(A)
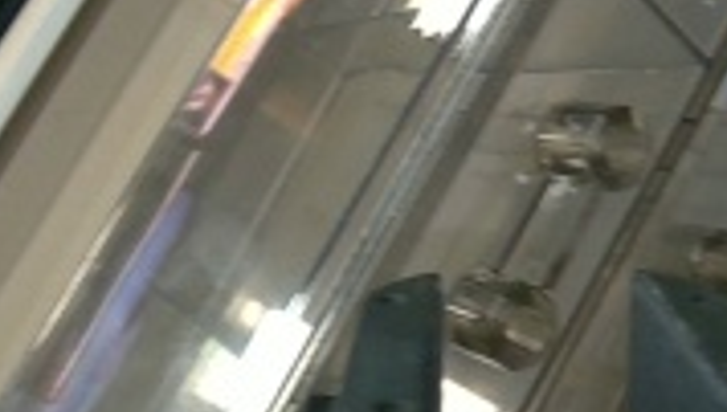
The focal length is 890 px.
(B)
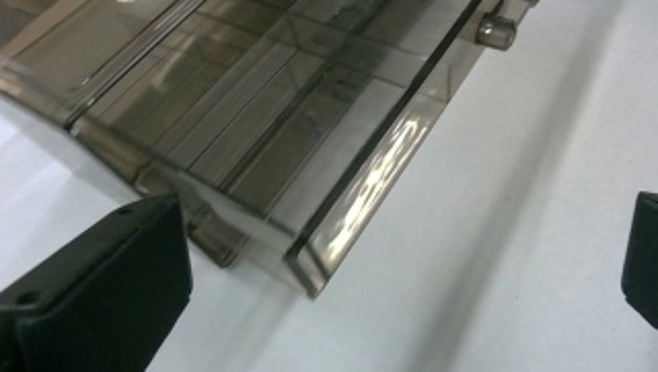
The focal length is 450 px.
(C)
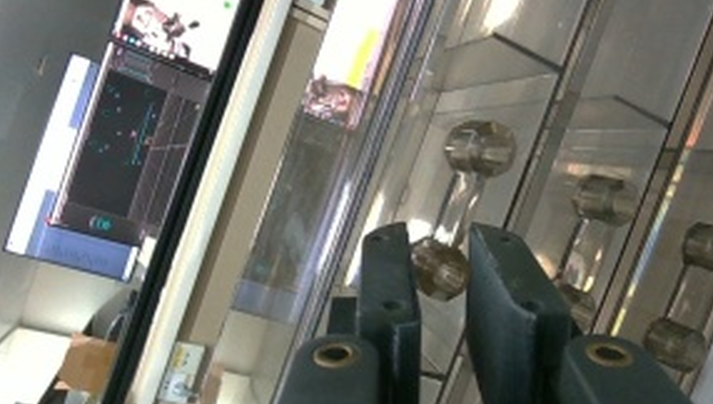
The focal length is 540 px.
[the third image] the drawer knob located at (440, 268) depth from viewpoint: 95 mm
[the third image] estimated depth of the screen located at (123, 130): 1624 mm
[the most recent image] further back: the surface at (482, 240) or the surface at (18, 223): the surface at (18, 223)
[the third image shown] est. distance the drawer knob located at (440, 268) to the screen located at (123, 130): 1689 mm
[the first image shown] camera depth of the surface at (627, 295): 107 mm
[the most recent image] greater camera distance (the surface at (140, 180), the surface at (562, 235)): the surface at (140, 180)
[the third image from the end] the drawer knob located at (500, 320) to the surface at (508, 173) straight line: 24 mm
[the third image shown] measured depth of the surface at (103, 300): 3171 mm
